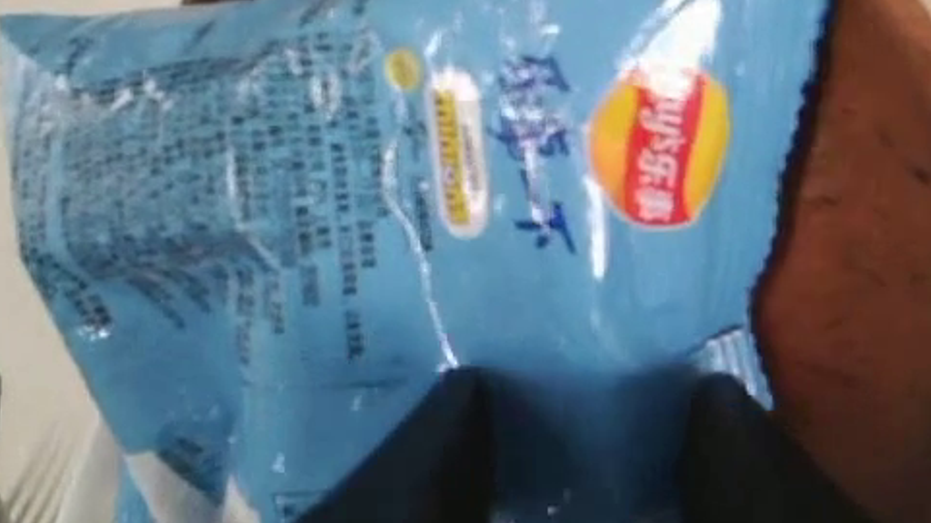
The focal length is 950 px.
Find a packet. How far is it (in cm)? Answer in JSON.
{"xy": [302, 200], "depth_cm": 13.1}
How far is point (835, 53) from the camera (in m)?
0.135
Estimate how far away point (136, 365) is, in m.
0.153
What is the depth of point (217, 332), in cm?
14.4
